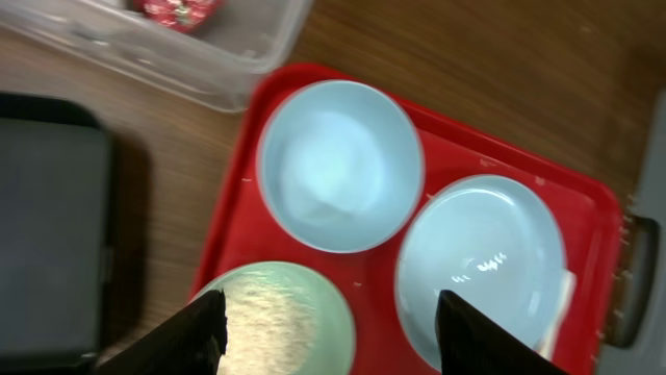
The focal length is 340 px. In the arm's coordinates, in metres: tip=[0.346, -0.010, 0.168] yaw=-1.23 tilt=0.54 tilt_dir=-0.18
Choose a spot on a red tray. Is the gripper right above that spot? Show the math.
Red tray: at (248, 240)
Where the gripper would land: (266, 232)
Gap right in the image ≈ -0.014 m
Gap up in the image ≈ -0.006 m
Image right, in the arm's axes = (cos(yaw), sin(yaw)) = (cos(-1.23), sin(-1.23)) = (0.334, -0.942)
Image up, in the arm's axes = (-sin(yaw), cos(yaw)) = (0.942, 0.334)
Move = gap right × image right + gap up × image up = -0.014 × (0.334, -0.942) + (-0.006) × (0.942, 0.334) = (-0.010, 0.011) m
Goal = tip + move = (0.346, -0.010) + (-0.010, 0.011) = (0.336, 0.001) m
Distance to move = √((-0.010)² + 0.011²) = 0.015 m
Lined up (within 0.02 m)? 0.015 < 0.02, so yes
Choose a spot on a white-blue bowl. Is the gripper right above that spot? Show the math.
White-blue bowl: at (340, 155)
Where the gripper would land: (266, 232)
Gap right in the image ≈ 0.059 m
Gap up in the image ≈ 0.063 m
Image right, in the arm's axes = (cos(yaw), sin(yaw)) = (cos(-1.23), sin(-1.23)) = (0.334, -0.942)
Image up, in the arm's axes = (-sin(yaw), cos(yaw)) = (0.942, 0.334)
Move = gap right × image right + gap up × image up = 0.059 × (0.334, -0.942) + 0.063 × (0.942, 0.334) = (0.079, -0.035) m
Goal = tip + move = (0.346, -0.010) + (0.079, -0.035) = (0.425, -0.045) m
Distance to move = √(0.079² + (-0.035)²) = 0.086 m
Lined up (within 0.02 m)? 0.086 ≥ 0.02, so no
